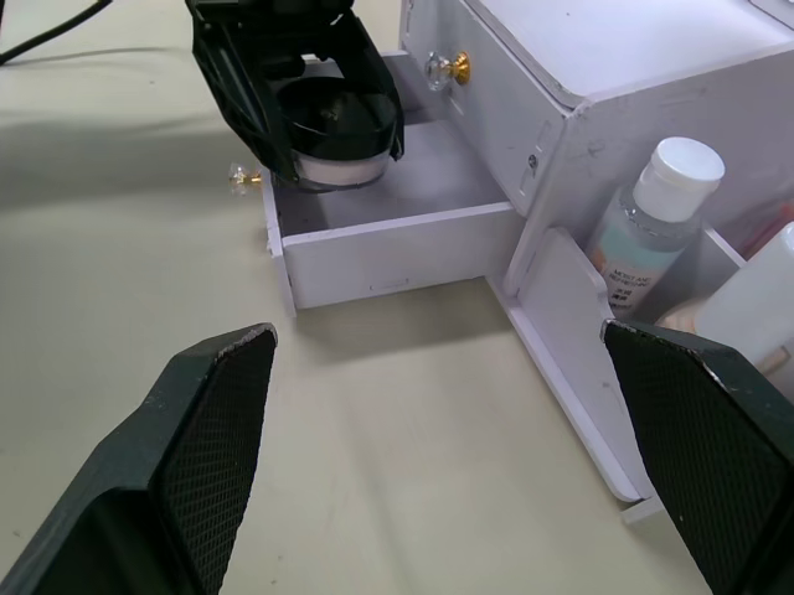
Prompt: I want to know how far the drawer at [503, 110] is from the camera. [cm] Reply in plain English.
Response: The z-distance from the camera to the drawer at [503, 110] is 20.6 centimetres.

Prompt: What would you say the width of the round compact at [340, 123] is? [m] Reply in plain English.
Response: A gripper closing on the round compact at [340, 123] needs an opening of about 0.049 metres.

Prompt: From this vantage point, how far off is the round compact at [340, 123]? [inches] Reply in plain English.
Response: The round compact at [340, 123] has a depth from the camera of 9.3 inches.

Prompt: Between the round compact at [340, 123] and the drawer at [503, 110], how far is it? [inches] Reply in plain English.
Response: The Euclidean distance from the drawer at [503, 110] to the round compact at [340, 123] measures 3.1 inches.

